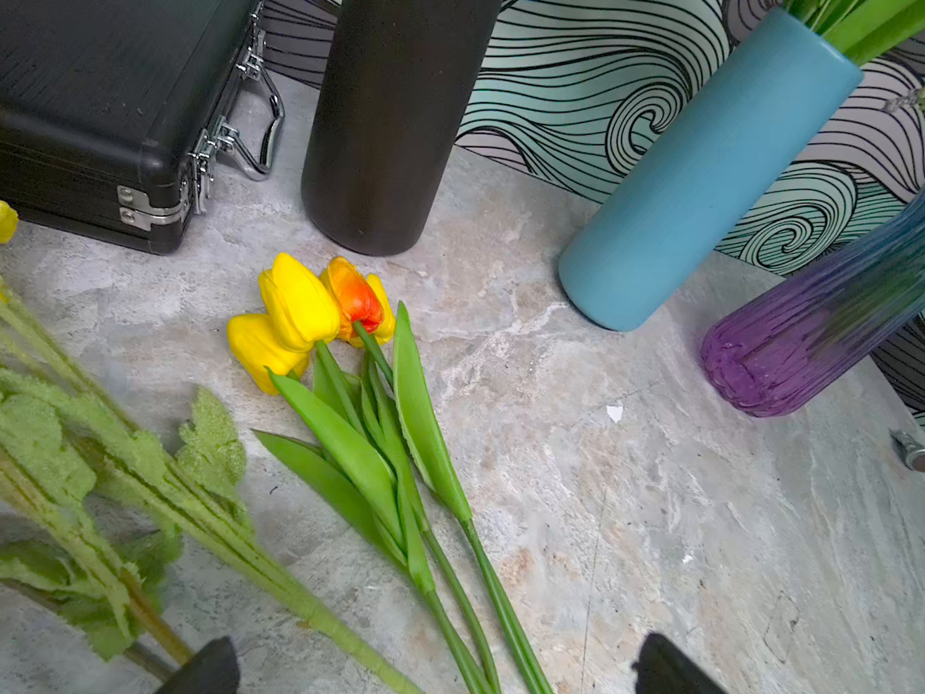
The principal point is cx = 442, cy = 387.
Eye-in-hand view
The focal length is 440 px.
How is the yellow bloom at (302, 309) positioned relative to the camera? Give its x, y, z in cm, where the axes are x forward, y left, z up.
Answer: [21.9, 6.6, 4.3]
